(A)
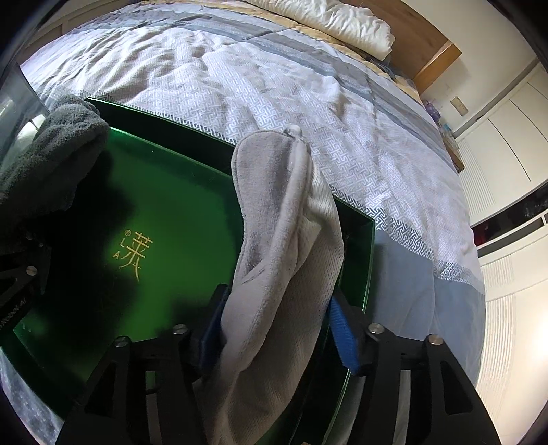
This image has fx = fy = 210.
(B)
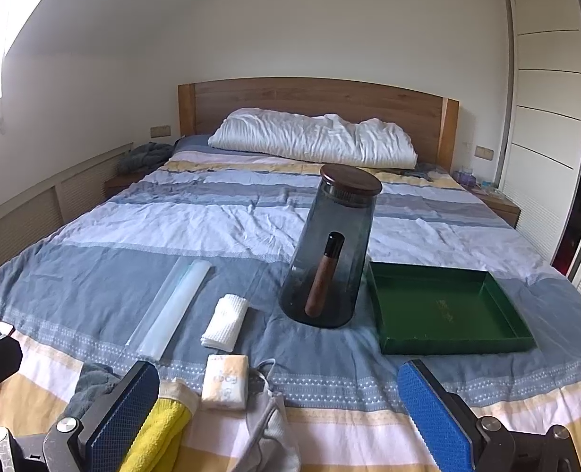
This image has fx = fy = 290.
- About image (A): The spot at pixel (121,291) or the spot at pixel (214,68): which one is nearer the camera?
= spot at pixel (121,291)
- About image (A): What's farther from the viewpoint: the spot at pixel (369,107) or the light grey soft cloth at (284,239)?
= spot at pixel (369,107)
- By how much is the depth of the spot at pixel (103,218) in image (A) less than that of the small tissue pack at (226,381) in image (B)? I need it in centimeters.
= 21.6
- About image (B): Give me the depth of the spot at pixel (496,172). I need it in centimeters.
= 182.1
